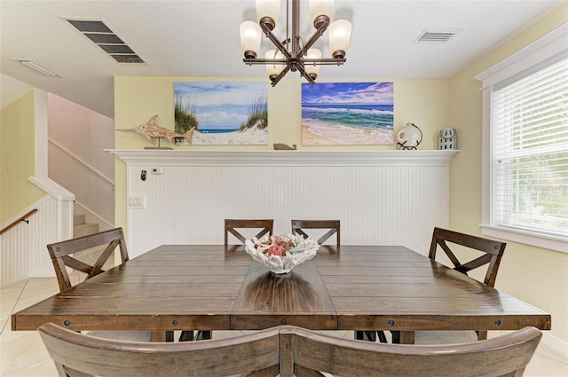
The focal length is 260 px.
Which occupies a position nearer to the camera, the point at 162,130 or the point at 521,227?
the point at 521,227

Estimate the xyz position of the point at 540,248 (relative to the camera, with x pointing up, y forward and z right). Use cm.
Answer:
(-46, 200, 196)

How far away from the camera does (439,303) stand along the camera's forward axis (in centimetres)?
106

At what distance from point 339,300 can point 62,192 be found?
12.7 feet

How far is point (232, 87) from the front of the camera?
9.69ft

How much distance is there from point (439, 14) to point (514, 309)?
6.42ft

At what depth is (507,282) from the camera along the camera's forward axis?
227 centimetres

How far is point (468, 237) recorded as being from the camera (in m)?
1.58

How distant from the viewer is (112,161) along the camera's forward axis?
496cm

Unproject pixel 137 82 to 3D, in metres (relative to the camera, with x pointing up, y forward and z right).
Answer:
(1.21, 2.96, -1.67)

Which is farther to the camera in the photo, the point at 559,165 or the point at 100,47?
the point at 100,47

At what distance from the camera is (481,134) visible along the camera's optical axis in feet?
8.40

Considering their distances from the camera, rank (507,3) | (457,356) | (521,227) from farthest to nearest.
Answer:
(521,227) → (507,3) → (457,356)

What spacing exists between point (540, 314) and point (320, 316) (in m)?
0.83

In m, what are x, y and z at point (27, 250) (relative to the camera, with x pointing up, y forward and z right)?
(-0.79, 3.31, -3.26)

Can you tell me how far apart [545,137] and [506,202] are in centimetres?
62

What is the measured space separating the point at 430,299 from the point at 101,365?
45.4 inches

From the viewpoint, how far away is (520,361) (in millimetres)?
546

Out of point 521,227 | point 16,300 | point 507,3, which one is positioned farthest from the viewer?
point 16,300

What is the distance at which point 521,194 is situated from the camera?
221 cm

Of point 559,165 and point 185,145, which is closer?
point 559,165

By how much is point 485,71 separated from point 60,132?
257 inches

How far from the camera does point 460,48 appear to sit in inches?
93.0
